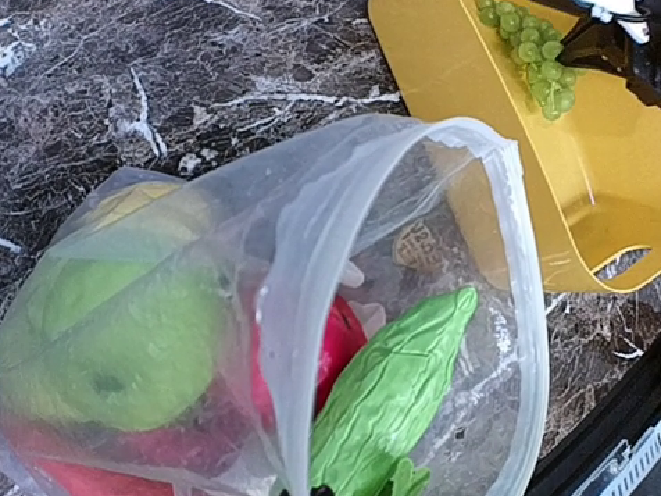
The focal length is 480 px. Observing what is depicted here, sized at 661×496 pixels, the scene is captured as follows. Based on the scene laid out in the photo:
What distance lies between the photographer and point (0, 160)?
0.253 m

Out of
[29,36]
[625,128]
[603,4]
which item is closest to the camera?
[603,4]

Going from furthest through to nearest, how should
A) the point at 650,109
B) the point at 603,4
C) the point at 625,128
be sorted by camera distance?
the point at 625,128 → the point at 650,109 → the point at 603,4

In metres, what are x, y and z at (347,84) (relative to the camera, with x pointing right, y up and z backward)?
(0.014, 0.125, -0.351)

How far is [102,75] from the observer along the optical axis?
286mm

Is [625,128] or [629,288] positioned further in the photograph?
[625,128]

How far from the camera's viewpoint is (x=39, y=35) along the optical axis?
0.274m

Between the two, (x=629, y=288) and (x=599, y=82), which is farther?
(x=599, y=82)

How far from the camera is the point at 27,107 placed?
0.264m

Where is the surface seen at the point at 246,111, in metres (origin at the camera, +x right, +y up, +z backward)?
(-0.058, 0.095, -0.319)

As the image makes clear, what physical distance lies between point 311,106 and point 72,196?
0.178 m

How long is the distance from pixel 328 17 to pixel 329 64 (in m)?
0.047

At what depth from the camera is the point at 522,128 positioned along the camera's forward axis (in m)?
0.245

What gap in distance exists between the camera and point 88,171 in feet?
0.898

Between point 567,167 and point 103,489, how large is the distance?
0.443 metres

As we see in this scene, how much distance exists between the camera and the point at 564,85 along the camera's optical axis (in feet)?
1.208

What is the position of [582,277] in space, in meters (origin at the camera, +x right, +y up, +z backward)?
(0.150, -0.017, -0.256)

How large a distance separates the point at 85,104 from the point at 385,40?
0.743 feet

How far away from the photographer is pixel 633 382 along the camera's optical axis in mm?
415

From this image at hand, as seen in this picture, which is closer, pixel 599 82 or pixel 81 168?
pixel 81 168

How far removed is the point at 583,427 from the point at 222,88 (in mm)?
422

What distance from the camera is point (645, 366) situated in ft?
1.398

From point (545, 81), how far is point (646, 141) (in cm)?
10.7
